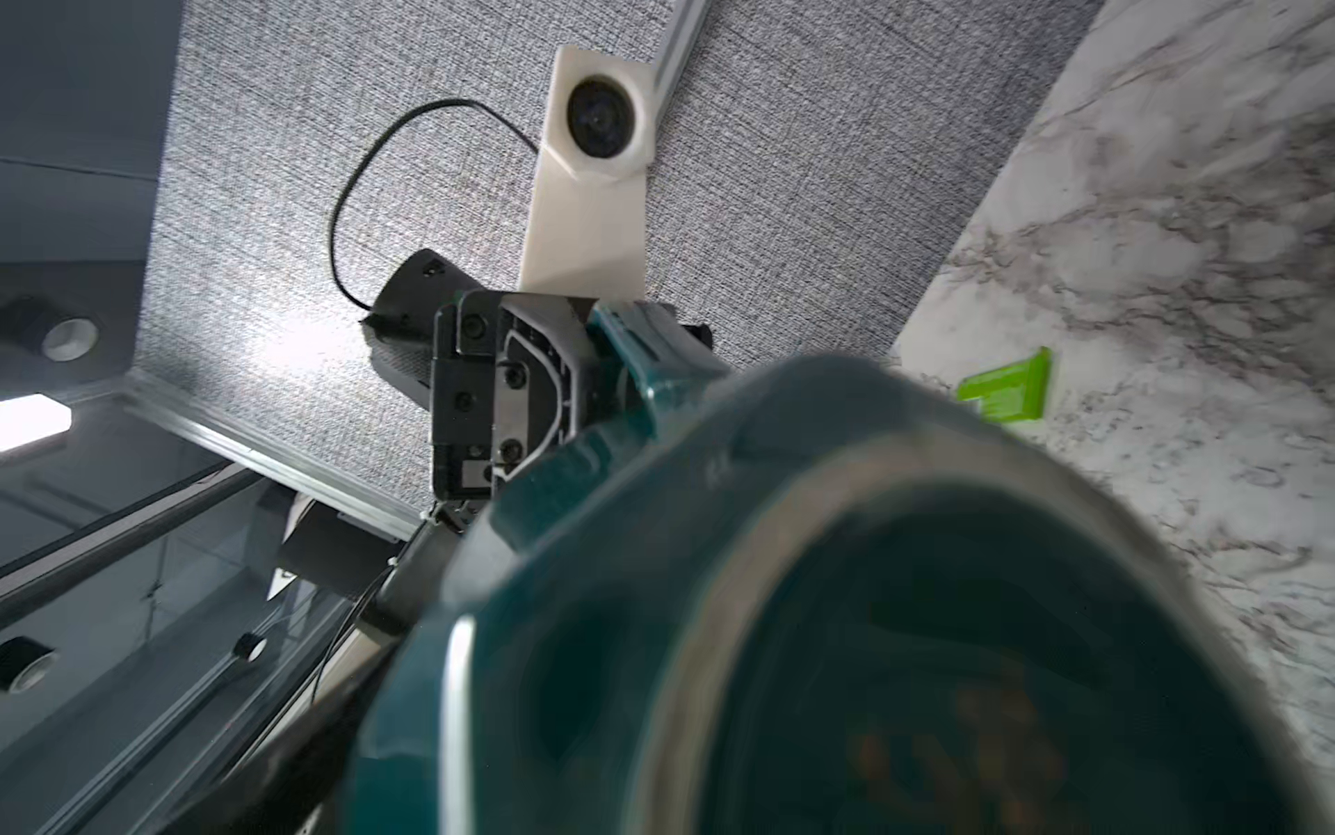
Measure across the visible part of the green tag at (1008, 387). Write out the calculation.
Physical size ≈ 4.5 cm
Edges: (1000, 367), (1022, 420)
Size in pixels = √((1022 − 1000)² + (420 − 367)²) = 57 px
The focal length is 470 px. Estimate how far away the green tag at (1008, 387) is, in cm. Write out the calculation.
Distance from the camera = focal length × physical size / size in pixels = 470 × 4.5 / 57 = 37.1 cm
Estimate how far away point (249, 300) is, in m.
0.646
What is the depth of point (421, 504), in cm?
72.2
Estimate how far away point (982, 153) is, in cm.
57.4
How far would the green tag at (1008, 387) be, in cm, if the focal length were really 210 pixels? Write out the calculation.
Distance from the camera = focal length × physical size / size in pixels = 210 × 4.5 / 57 = 16.6 cm
